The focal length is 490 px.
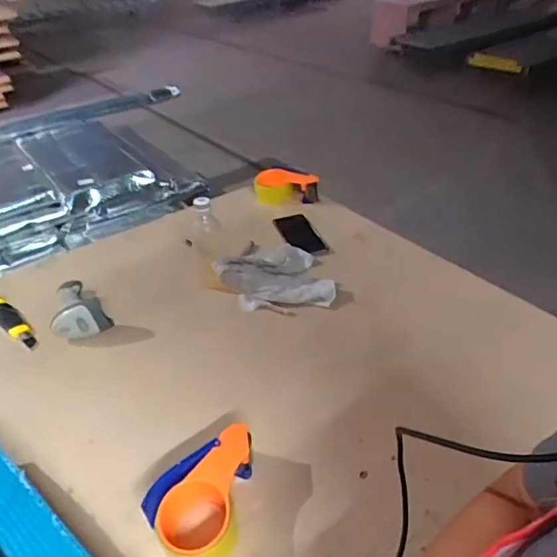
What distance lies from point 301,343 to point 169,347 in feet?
0.730

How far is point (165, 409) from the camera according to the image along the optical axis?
2.311 ft

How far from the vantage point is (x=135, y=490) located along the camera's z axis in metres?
0.612

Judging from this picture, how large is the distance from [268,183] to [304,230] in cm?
19.7

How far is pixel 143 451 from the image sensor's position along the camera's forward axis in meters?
0.652

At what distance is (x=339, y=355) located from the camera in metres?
0.784

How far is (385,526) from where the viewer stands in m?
0.561

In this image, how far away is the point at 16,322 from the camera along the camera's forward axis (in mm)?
878

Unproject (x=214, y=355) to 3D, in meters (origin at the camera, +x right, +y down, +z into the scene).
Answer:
(-0.106, 0.127, 0.808)

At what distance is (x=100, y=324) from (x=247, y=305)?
257 mm

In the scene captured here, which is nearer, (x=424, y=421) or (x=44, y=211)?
(x=424, y=421)

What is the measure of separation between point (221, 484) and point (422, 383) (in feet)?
1.108

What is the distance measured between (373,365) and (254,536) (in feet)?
1.031

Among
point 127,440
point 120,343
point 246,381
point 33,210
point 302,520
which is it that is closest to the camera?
point 302,520

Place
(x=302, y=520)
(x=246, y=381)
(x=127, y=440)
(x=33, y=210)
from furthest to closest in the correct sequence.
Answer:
(x=33, y=210)
(x=246, y=381)
(x=127, y=440)
(x=302, y=520)

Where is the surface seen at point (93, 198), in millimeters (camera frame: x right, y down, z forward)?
(-773, -334, 2032)

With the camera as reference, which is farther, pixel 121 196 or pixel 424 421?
pixel 121 196

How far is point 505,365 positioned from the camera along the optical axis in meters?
0.729

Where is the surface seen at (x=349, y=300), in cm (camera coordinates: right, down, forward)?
(13.0, 4.0, 89.6)

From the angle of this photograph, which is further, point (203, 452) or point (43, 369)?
point (43, 369)

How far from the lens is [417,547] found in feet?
1.790

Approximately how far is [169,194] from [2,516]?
73.43 inches

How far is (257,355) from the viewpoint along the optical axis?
2.623ft
